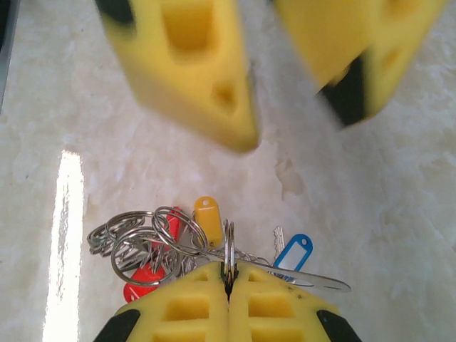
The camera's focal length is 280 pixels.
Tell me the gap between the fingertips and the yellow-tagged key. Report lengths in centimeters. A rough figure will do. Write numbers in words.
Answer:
sixteen centimetres
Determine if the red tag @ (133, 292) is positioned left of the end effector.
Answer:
yes
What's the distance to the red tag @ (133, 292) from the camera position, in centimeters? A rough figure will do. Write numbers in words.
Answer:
twenty-two centimetres
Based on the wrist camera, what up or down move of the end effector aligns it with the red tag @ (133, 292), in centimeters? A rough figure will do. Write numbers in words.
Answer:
down by eleven centimetres
